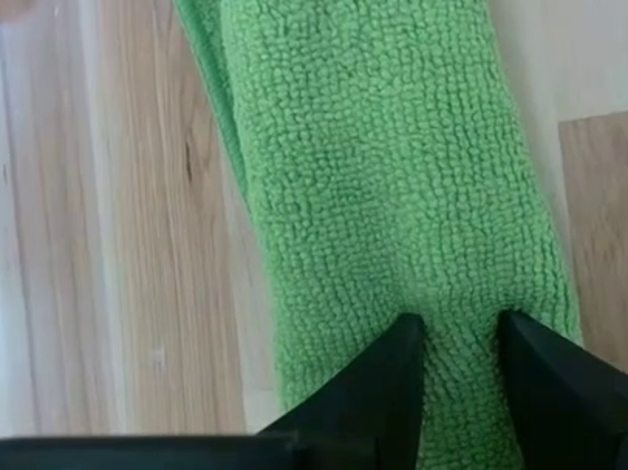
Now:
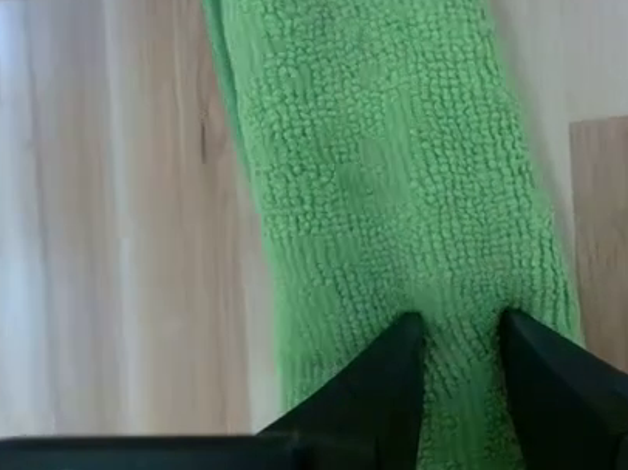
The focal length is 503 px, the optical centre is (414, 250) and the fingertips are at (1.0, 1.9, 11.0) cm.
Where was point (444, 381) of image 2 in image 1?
[445, 383]
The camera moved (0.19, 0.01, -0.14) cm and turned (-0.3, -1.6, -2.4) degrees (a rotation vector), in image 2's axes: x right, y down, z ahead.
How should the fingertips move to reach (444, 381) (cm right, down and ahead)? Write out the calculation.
In image 1: (445, 383)
Lens distortion: small
Without the rotation = (445, 383) rotated by (0.3, 1.6, 2.4) degrees = (454, 382)
Shift in x = 454 - 444 = 10 px
Pixels from centre = 454 - 414 = 40 px
Depth = (focal length * move right - pixels from centre * move ahead) / shift = (503 * 0.19 - 40 * (-0.14)) / 10 = (95.57 - (-5.6)) / 10 = 101.17 / 10 = 10.1 cm
Right of the camera = (x - centre x) * depth / focal length = (444 - 414) * 10.1 / 503 = 0.6 cm
Down from the camera = (y - centre y) * depth / focal length = (381 - 250) * 10.1 / 503 = 2.6 cm
Offset = (right, down, depth) - fingertips = (0.6, 2.6, 10.1) - (1.0, 1.9, 11.0) = (-0.4, 0.7, -0.9) cm
Is that point where the fingertips would close? yes
